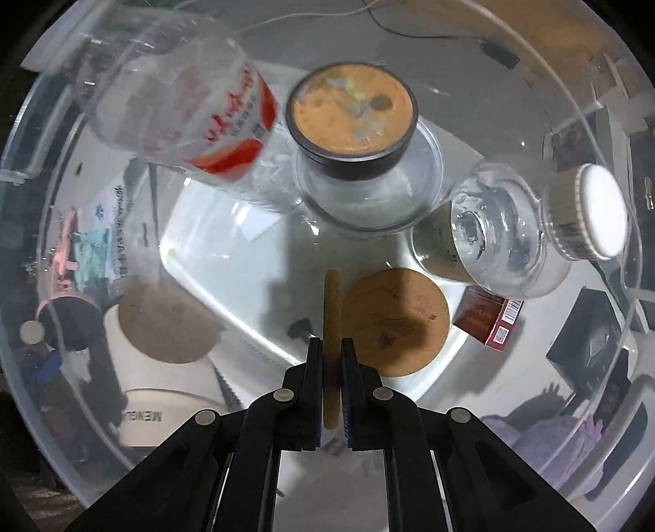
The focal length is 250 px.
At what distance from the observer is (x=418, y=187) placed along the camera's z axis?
128 millimetres

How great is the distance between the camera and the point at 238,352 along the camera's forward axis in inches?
9.45

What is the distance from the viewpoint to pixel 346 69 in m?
0.083

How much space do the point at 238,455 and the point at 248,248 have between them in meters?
0.204

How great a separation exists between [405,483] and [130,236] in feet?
1.092

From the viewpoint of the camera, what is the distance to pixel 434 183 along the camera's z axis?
0.409 feet

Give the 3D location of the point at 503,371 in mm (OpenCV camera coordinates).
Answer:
(189, 98, 215)

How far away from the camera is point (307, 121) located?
8.8 cm

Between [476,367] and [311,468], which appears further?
[311,468]

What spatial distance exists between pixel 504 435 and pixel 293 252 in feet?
0.953

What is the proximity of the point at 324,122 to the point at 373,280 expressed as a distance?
13.5cm

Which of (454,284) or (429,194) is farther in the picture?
(454,284)

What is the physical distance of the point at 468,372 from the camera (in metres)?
0.219

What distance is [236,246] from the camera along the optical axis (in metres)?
0.231

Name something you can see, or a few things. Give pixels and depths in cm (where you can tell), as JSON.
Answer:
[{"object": "white cap", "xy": [604, 212]}, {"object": "dark-rimmed lid", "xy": [352, 118], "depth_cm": 8.7}, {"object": "flat cork coaster", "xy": [395, 321], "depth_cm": 20.2}, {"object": "red label", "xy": [196, 110]}, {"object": "red packet", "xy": [491, 323], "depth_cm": 15.6}, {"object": "thin cork coaster", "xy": [332, 311]}]

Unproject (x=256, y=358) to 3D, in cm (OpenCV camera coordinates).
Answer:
(-7.4, 7.7, 23.8)

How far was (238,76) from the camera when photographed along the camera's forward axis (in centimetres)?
6.9

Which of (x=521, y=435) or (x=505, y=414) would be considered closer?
(x=521, y=435)
